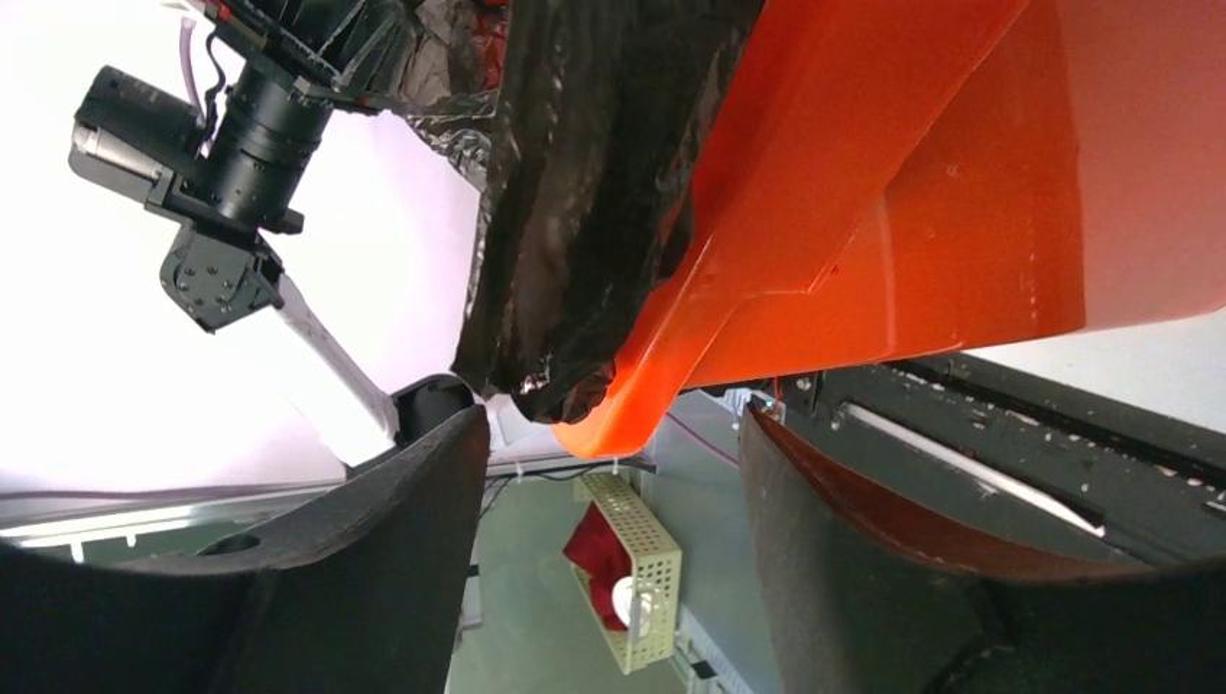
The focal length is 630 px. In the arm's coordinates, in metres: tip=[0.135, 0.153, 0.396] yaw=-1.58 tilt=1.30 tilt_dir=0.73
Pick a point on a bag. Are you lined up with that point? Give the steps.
Bag: at (579, 217)
Where the gripper would land, going straight down: right of the image
Offset right in the image: about 0.040 m (measured in the arm's xy plane; from this camera angle, the point appears left of the landing spot)
Offset up in the image: about 0.042 m
Image right, in the arm's axes = (cos(yaw), sin(yaw)) = (cos(-1.58), sin(-1.58)) = (-0.009, -1.000)
Image up, in the arm's axes = (-sin(yaw), cos(yaw)) = (1.000, -0.009)
Move = offset right * image right + offset up * image up = 0.040 * (-0.009, -1.000) + 0.042 * (1.000, -0.009) = (0.042, -0.040) m
Goal = tip + move = (0.135, 0.153) + (0.042, -0.040) = (0.177, 0.113) m
Distance to move = sqrt(0.042^2 + (-0.040)^2) = 0.058 m
Lined up (within 0.02 m)? 0.058 >= 0.02, so no
